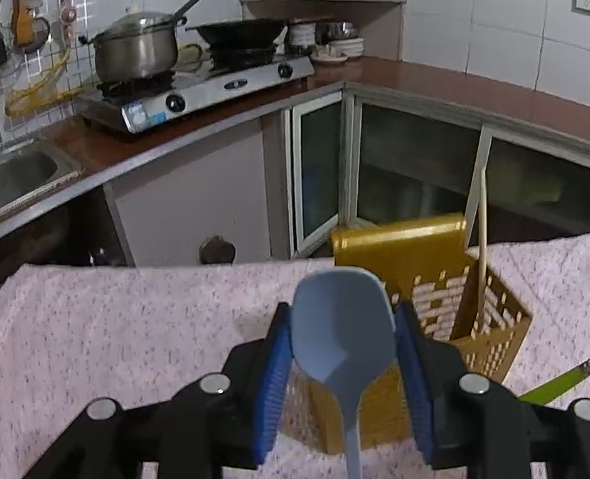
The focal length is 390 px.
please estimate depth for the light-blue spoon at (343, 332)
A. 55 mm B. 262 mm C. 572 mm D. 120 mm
D
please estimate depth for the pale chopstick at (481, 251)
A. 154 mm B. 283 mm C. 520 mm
B
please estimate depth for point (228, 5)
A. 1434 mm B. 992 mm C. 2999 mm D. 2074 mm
A
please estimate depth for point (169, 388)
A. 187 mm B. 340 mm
B
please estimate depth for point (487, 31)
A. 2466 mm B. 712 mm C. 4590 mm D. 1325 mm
D
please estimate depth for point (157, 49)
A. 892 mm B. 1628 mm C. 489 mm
A
